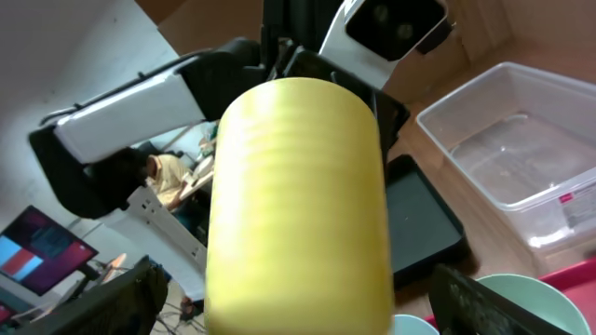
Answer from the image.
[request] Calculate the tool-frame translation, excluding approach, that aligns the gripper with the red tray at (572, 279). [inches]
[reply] You'd move 11.7 inches to the right and 6.8 inches down.
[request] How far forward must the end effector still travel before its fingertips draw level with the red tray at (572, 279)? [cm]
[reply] Close to 17.3 centimetres.
